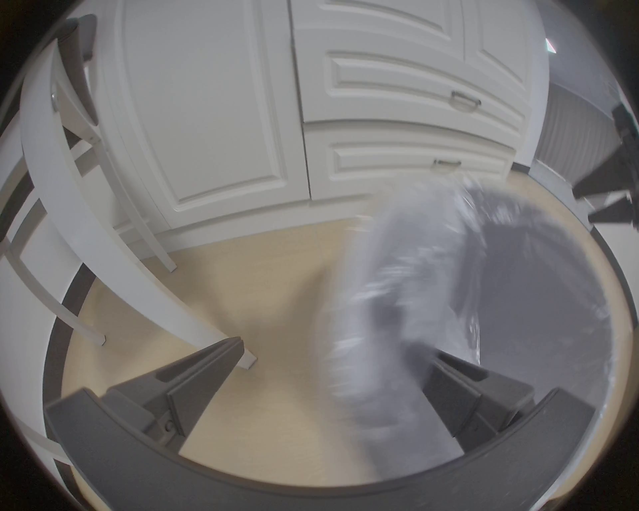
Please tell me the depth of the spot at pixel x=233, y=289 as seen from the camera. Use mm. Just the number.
355
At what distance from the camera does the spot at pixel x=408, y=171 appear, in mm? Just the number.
402
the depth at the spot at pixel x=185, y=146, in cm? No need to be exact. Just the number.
26
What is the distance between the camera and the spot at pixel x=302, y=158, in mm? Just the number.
344
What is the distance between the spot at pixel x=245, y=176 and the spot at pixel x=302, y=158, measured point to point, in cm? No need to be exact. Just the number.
13
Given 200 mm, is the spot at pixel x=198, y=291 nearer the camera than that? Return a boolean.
False
